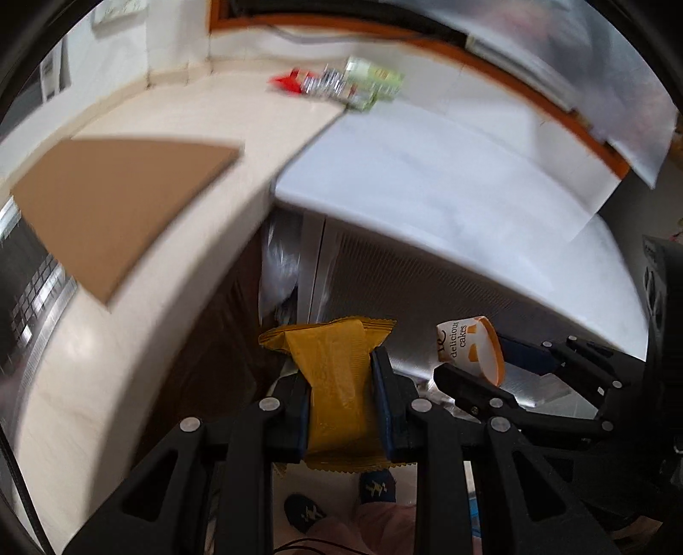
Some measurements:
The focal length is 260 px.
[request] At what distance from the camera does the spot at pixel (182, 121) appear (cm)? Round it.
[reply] Close to 24 cm.
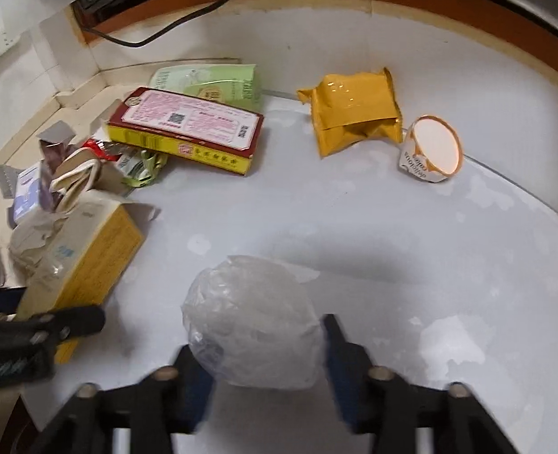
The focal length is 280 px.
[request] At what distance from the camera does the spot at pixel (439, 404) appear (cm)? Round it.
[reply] Close to 6 cm.
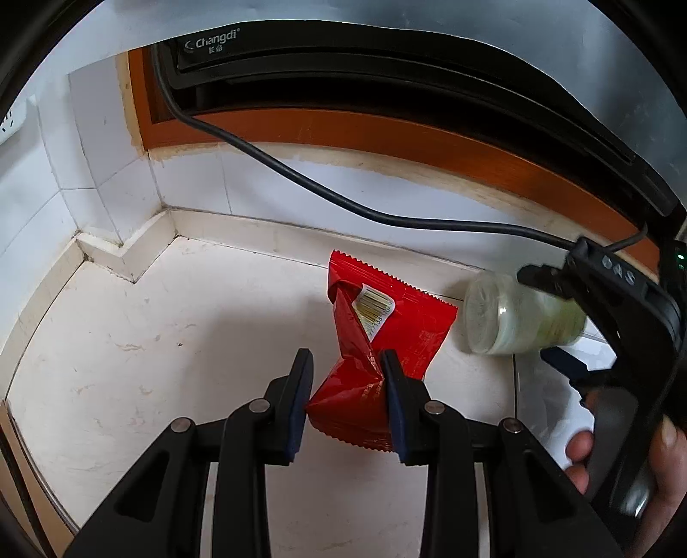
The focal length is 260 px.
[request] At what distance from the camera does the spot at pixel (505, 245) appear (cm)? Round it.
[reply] Close to 18 cm.
